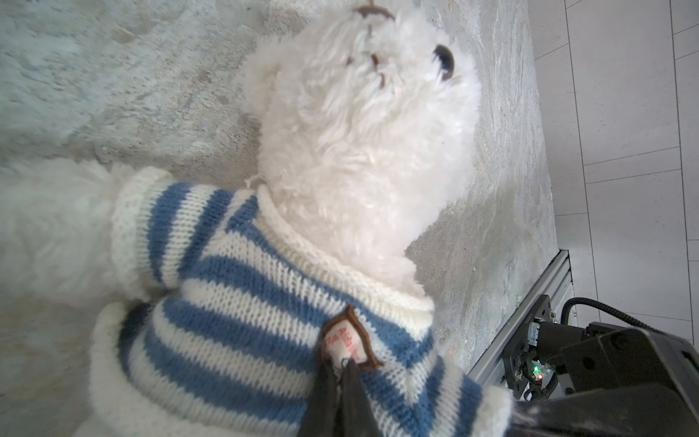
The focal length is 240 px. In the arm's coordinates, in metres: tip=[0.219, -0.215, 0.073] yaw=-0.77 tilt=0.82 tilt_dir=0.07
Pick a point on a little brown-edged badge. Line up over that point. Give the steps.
Little brown-edged badge: at (346, 342)
Going straight down, the gripper lands at: (268, 332)
Offset right in the picture ≈ -0.005 m (measured in the arm's xy plane; from this camera angle, the point appears right of the landing spot)
Offset up in the picture ≈ 0.015 m (measured in the arm's xy plane; from this camera angle, the point appears below the landing spot)
Picture right, in the arm's axes = (cos(yaw), sin(yaw)) = (cos(-0.77), sin(-0.77)) = (0.718, -0.696)
Picture up, in the arm's axes = (-sin(yaw), cos(yaw)) = (0.696, 0.718)
Move = offset right * picture right + offset up * picture up = -0.005 * (0.718, -0.696) + 0.015 * (0.696, 0.718) = (0.007, 0.014) m
Target = tip + move = (0.219, -0.215) + (0.007, 0.014) = (0.226, -0.201) m
Distance to move = sqrt(0.007^2 + 0.014^2) = 0.016 m
Lined up already (within 0.02 m)? 0.016 < 0.02, so yes
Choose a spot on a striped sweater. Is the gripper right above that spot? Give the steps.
Striped sweater: at (246, 295)
Going straight down, the gripper lands at: (268, 332)
Offset right in the picture ≈ -0.034 m
Offset up in the picture ≈ 0.031 m
Picture right, in the arm's axes = (cos(yaw), sin(yaw)) = (cos(-0.77), sin(-0.77)) = (0.718, -0.696)
Picture up, in the arm's axes = (-sin(yaw), cos(yaw)) = (0.696, 0.718)
Move = offset right * picture right + offset up * picture up = -0.034 * (0.718, -0.696) + 0.031 * (0.696, 0.718) = (-0.003, 0.046) m
Target = tip + move = (0.219, -0.215) + (-0.003, 0.046) = (0.216, -0.169) m
Distance to move = sqrt((-0.003)^2 + 0.046^2) = 0.046 m
Lined up (within 0.02 m)? 0.046 >= 0.02, so no
